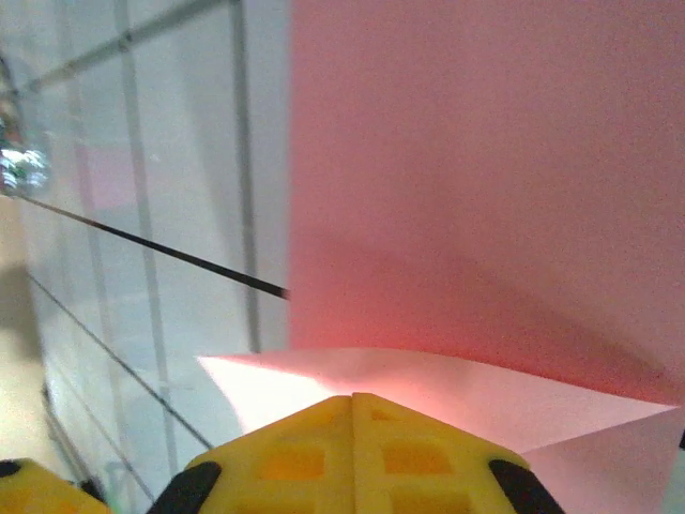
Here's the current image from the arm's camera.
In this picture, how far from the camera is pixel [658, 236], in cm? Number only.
7
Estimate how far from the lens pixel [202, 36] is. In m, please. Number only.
0.16
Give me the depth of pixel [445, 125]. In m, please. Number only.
0.09
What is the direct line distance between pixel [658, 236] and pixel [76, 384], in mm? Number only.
515
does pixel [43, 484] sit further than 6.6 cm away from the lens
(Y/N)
Y
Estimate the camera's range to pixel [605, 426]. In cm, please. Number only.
8
